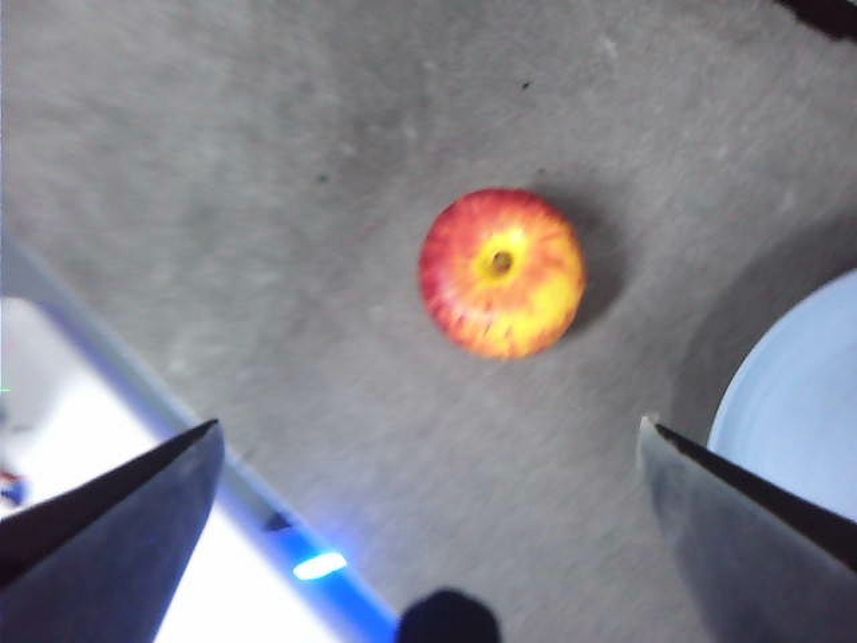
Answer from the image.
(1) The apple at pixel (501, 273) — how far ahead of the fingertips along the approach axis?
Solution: 11.6 centimeters.
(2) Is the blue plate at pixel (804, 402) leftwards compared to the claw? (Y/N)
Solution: N.
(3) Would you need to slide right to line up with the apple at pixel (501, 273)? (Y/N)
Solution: Y.
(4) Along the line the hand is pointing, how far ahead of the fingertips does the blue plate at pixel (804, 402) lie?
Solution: 11.4 centimeters.
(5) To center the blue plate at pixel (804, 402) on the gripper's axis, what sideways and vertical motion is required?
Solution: Right by 15.7 centimeters, then down by 5.5 centimeters.
